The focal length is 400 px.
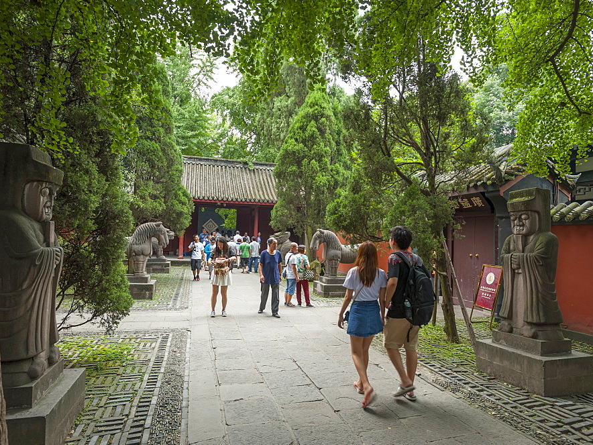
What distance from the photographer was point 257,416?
375 centimetres

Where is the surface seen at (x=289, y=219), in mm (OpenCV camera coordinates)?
(-271, -130, 15608)

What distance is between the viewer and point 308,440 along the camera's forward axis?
3301mm

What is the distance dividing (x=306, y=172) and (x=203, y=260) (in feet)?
23.3

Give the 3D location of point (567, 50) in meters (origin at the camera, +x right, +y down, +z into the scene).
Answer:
(4.70, -2.99, 6.86)

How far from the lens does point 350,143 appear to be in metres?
6.98

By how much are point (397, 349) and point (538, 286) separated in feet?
6.53

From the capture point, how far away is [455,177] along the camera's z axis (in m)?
6.68

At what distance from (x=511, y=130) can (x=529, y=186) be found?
18204mm

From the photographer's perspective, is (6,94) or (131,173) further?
(131,173)

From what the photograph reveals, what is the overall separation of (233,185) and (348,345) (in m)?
17.7

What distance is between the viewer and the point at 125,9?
360 cm

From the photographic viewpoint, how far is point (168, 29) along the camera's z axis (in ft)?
13.3

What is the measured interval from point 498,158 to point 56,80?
320 inches

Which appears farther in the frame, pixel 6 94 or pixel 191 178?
pixel 191 178

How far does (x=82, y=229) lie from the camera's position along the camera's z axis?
16.2 ft

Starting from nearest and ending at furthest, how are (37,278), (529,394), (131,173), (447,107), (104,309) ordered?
(37,278)
(529,394)
(104,309)
(447,107)
(131,173)

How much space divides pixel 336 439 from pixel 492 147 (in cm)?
526

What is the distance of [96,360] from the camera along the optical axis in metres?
5.33

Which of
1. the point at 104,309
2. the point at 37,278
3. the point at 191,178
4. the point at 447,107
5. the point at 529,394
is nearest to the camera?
the point at 37,278

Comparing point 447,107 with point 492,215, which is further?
point 492,215

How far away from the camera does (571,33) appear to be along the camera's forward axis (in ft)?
17.8

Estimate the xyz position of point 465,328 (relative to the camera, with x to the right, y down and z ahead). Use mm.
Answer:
(3306, 2076, 7778)
